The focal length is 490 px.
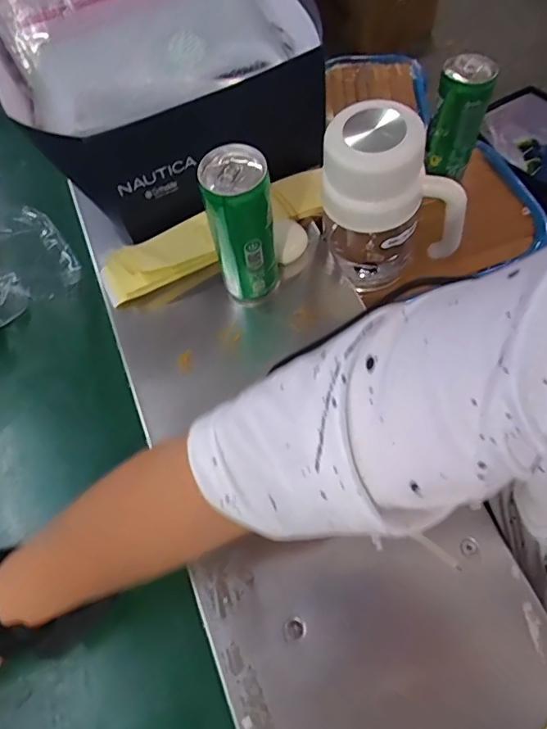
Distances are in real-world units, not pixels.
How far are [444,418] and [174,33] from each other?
577 mm

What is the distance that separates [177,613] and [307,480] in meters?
0.263

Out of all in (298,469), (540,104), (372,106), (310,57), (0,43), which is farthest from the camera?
(540,104)

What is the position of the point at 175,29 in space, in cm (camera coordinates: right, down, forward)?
(-11.3, -38.7, 56.8)

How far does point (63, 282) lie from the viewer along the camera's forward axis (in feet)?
1.743

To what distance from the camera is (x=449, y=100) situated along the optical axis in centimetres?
50.3

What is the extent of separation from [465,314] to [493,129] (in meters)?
1.203

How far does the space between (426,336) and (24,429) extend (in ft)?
1.434

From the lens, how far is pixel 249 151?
392 millimetres

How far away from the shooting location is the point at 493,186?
587 mm

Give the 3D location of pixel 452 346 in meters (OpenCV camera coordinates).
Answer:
(0.073, -0.008, 0.201)

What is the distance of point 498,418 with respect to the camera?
190mm

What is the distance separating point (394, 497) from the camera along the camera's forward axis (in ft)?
0.765

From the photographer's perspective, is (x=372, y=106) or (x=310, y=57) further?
(x=310, y=57)

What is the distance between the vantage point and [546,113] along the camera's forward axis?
3.886 feet

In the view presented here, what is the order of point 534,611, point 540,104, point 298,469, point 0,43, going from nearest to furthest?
1. point 298,469
2. point 534,611
3. point 0,43
4. point 540,104

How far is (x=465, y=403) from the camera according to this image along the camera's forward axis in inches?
7.72

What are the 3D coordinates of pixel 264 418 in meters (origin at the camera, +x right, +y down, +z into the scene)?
(-0.005, 0.027, 0.249)

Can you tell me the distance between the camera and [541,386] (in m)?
0.176

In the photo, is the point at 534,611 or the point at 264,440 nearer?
the point at 264,440

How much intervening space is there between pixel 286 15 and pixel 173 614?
630 mm

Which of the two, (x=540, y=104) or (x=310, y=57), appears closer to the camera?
(x=310, y=57)

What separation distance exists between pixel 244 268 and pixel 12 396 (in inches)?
10.97
